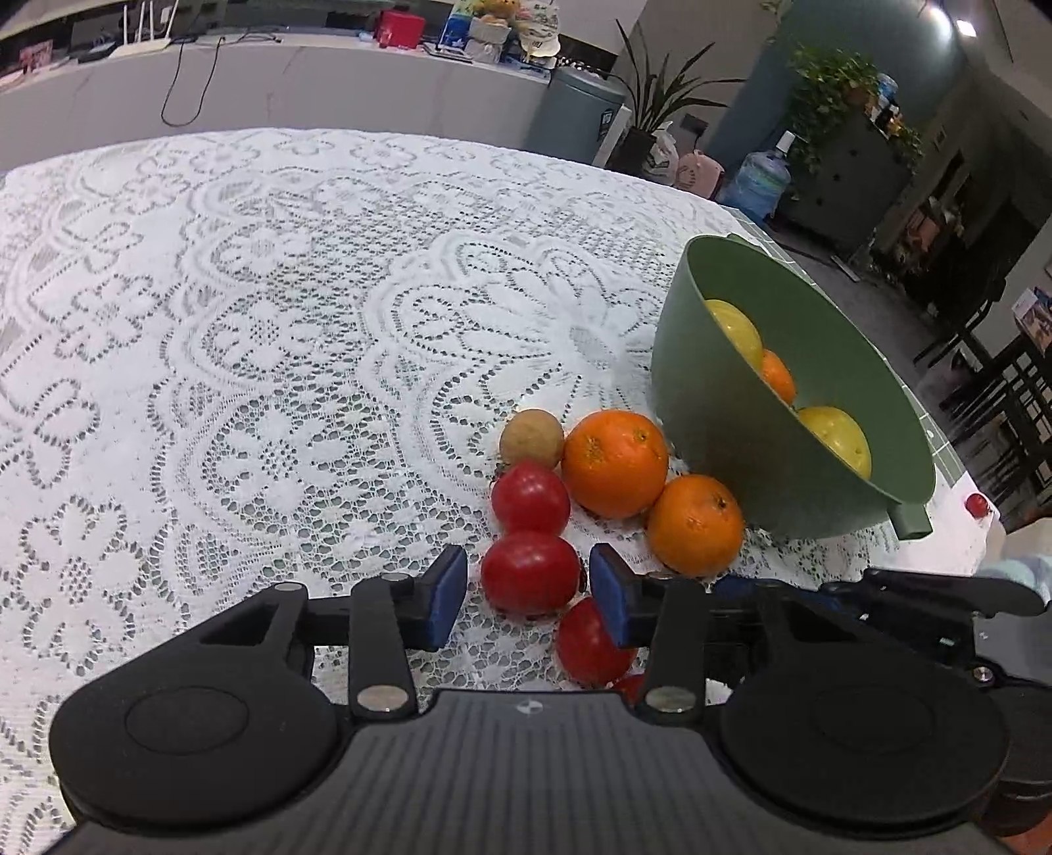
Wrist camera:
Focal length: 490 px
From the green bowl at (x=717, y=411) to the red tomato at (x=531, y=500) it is 0.090 m.
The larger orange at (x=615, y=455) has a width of 0.044 m.
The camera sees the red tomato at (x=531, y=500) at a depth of 0.177 m.
